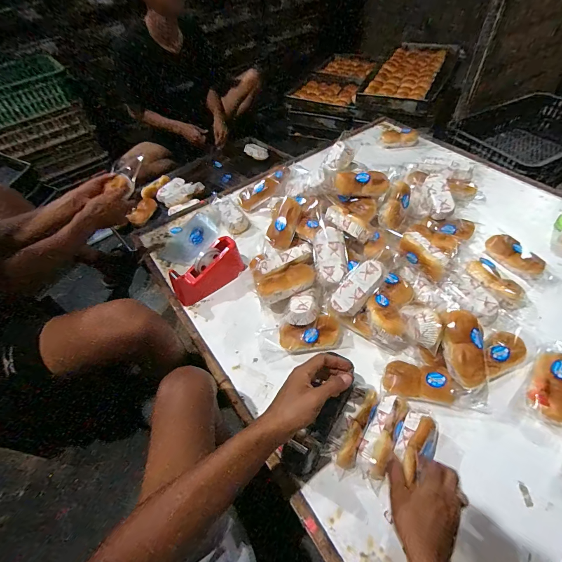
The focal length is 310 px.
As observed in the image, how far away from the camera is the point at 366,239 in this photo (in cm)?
76.2

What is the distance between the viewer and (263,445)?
0.38 metres

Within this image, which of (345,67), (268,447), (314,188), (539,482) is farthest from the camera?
(345,67)

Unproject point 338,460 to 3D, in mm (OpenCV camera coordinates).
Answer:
(99, 308, 528)

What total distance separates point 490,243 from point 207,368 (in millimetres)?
814

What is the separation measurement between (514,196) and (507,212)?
0.12 meters

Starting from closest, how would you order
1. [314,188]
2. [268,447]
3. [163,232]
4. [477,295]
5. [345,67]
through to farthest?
[268,447], [477,295], [314,188], [163,232], [345,67]

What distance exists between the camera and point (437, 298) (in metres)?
0.69

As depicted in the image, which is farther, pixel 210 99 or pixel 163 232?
pixel 210 99

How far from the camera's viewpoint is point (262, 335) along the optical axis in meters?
0.75

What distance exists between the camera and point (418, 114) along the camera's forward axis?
54.36 inches

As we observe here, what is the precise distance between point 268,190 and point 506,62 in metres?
1.16

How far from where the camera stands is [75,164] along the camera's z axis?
164.2 centimetres

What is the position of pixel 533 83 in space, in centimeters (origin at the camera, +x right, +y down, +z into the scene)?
(116.3, -91.1, 141.8)

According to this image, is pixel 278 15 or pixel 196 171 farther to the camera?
pixel 278 15

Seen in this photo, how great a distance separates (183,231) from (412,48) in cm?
178.7

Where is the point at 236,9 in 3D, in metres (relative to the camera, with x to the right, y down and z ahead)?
(-0.216, -1.321, 1.498)

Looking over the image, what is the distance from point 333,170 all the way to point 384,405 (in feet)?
2.07

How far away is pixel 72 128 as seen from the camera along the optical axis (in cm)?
153.1

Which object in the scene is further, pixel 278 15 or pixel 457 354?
pixel 278 15

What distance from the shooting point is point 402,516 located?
39.9 cm

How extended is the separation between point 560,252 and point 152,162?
4.764ft

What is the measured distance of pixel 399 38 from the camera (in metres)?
2.11
